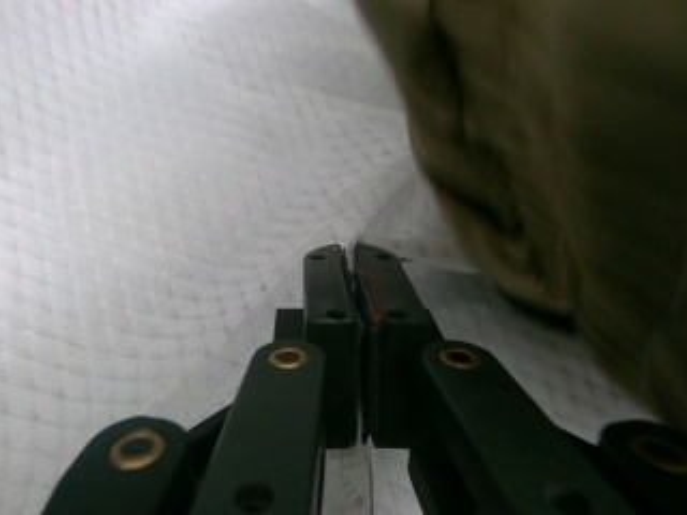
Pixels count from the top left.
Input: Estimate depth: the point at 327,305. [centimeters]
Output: approx. 8 centimeters
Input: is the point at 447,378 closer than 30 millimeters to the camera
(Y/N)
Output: N
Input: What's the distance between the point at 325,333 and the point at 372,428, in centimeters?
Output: approx. 2 centimeters
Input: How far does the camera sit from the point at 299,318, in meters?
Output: approx. 0.09 meters
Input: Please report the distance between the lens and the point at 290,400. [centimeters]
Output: approx. 6 centimeters
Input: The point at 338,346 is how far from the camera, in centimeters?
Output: approx. 8 centimeters
